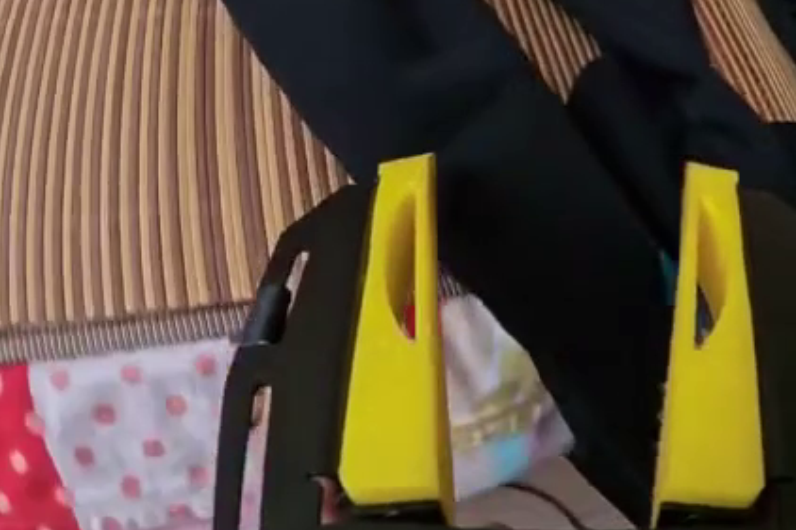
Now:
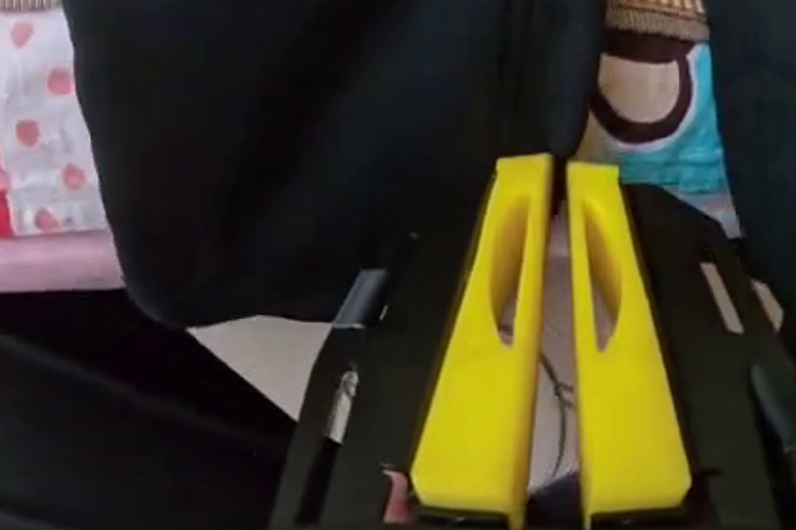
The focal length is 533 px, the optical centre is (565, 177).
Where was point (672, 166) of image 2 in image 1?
hidden
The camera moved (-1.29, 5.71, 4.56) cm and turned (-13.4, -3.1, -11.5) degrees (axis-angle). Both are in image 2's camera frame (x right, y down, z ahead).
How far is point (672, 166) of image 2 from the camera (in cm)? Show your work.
Match in image 1: hidden, so can't triangulate
Depth by eye ~ 29.2 cm
